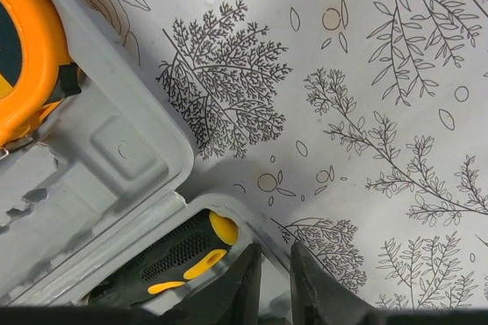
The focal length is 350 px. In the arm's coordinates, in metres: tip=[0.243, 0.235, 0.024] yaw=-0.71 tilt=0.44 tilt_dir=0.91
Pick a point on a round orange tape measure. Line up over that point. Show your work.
Round orange tape measure: at (34, 71)
Going straight down, the gripper lands at: (276, 224)
Gap right in the image ≈ -0.081 m
Gap up in the image ≈ 0.073 m
Image right, in the arm's axes = (cos(yaw), sin(yaw)) = (cos(-0.71), sin(-0.71)) = (0.758, -0.652)
Image up, in the arm's axes = (-sin(yaw), cos(yaw)) = (0.652, 0.758)
Move = gap right × image right + gap up × image up = -0.081 × (0.758, -0.652) + 0.073 × (0.652, 0.758) = (-0.014, 0.108) m
New position = tip + move = (0.243, 0.235) + (-0.014, 0.108) = (0.229, 0.343) m
Length of the move = √((-0.014)² + 0.108²) = 0.109 m
Lined up before moving (within 0.02 m)? 0.109 ≥ 0.02, so no
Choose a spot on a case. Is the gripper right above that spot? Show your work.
Case: at (111, 200)
Going straight down, the gripper lands at: (276, 224)
Gap right in the image ≈ -0.076 m
Gap up in the image ≈ 0.016 m
Image right, in the arm's axes = (cos(yaw), sin(yaw)) = (cos(-0.71), sin(-0.71)) = (0.758, -0.652)
Image up, in the arm's axes = (-sin(yaw), cos(yaw)) = (0.652, 0.758)
Move = gap right × image right + gap up × image up = -0.076 × (0.758, -0.652) + 0.016 × (0.652, 0.758) = (-0.047, 0.062) m
New position = tip + move = (0.243, 0.235) + (-0.047, 0.062) = (0.196, 0.297) m
Length of the move = √((-0.047)² + 0.062²) = 0.078 m
Lined up (within 0.02 m)? 0.078 ≥ 0.02, so no
